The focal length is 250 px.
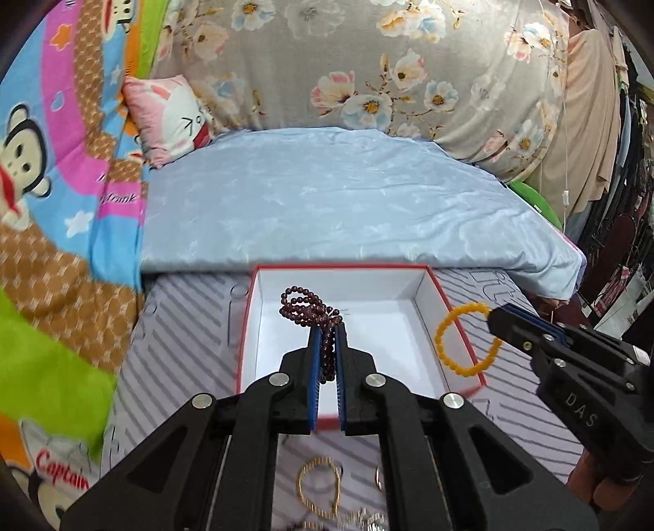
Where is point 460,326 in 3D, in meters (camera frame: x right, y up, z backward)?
(0.149, -0.069, -0.248)

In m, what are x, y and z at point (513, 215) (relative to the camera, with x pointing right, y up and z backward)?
(0.590, 0.157, -0.625)

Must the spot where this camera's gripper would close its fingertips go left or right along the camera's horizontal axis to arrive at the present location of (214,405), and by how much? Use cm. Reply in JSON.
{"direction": "left", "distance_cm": 3.1}

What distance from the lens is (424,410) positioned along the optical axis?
0.06 m

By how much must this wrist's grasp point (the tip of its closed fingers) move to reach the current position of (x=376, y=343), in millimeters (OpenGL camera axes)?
(62, -62, -167)

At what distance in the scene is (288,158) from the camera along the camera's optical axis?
27.85 inches

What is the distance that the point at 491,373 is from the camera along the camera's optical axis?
0.856ft

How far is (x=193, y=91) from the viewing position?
743 mm

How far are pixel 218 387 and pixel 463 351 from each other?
270 mm

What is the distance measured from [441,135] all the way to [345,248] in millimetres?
988

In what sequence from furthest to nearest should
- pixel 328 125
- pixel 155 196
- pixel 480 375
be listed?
pixel 328 125, pixel 155 196, pixel 480 375

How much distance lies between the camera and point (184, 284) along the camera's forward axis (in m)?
0.34

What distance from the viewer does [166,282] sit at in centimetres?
33.9

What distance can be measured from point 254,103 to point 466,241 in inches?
36.48

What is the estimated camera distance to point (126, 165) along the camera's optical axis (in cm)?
44.3

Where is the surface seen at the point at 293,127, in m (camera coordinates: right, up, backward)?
(-0.142, 0.585, -0.949)

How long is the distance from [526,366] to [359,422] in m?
0.37

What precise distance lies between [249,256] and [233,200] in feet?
0.61

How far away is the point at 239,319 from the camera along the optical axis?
307mm

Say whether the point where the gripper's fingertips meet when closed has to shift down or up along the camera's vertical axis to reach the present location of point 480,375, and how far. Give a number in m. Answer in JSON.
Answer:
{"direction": "down", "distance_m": 0.074}

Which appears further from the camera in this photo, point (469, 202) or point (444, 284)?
point (469, 202)

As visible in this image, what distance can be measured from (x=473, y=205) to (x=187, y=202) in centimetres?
72.7

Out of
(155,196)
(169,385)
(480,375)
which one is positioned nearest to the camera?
(480,375)

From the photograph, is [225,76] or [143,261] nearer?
[143,261]

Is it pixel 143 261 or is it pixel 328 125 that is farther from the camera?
pixel 328 125

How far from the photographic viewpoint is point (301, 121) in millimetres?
940

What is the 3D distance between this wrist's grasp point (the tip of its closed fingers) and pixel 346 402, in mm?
66
